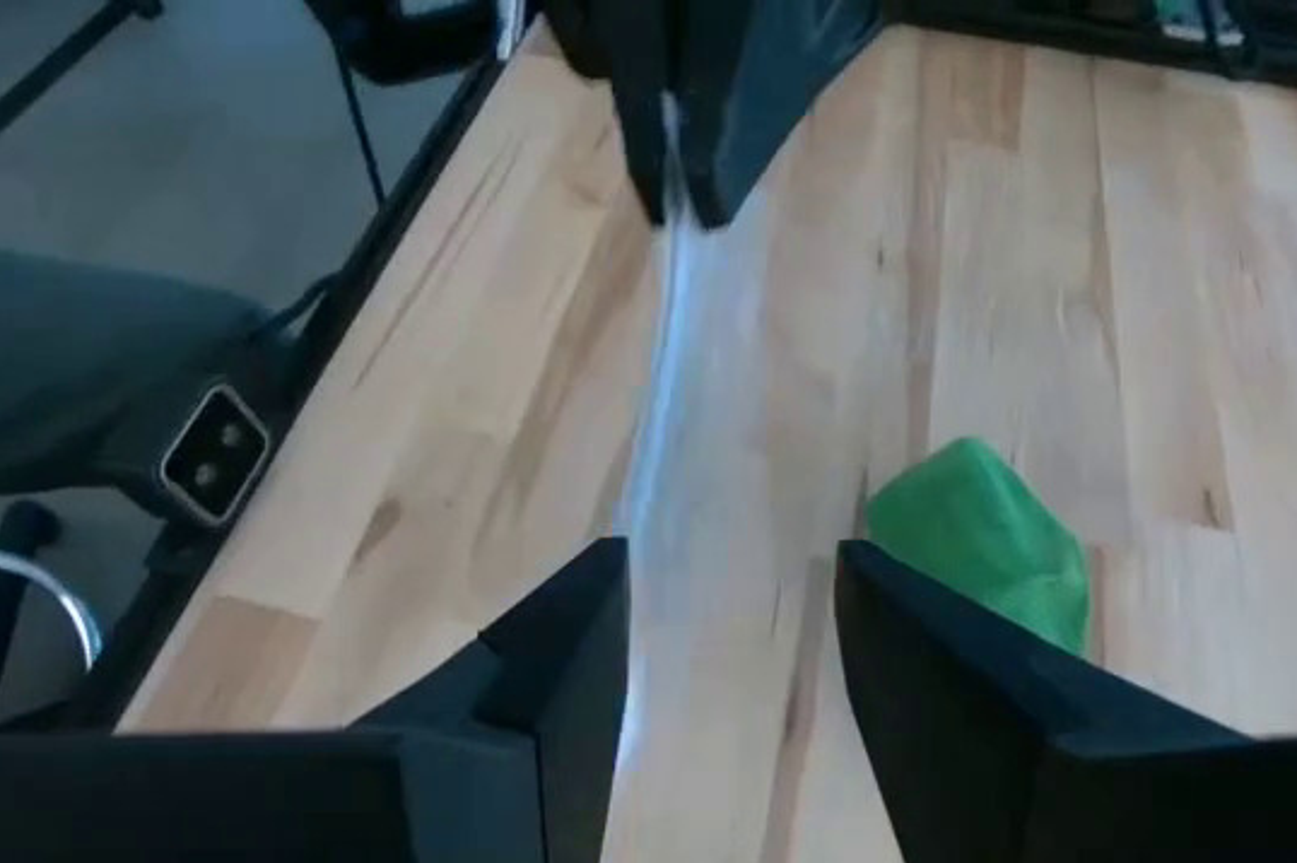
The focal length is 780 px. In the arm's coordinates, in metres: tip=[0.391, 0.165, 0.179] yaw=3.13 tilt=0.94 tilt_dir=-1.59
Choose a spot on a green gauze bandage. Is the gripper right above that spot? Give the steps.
Green gauze bandage: pixel (958, 519)
Spot straight below the gripper: (686, 792)
Error right in the picture ≈ 0.097 m
Error up in the picture ≈ 0.086 m
Picture right, in the arm's axes = (cos(yaw), sin(yaw)) = (cos(3.13), sin(3.13)) = (-1.000, 0.012)
Picture up, in the arm's axes = (-sin(yaw), cos(yaw)) = (-0.012, -1.000)
Move = error right · picture right + error up · picture up = 0.097 · (-1.000, 0.012) + 0.086 · (-0.012, -1.000) = (-0.098, -0.085) m
Goal = tip + move = (0.391, 0.165) + (-0.098, -0.085) = (0.293, 0.080) m
Length of the move = √((-0.098)² + (-0.085)²) = 0.130 m
Lined up (within 0.02 m)? 0.130 ≥ 0.02, so no
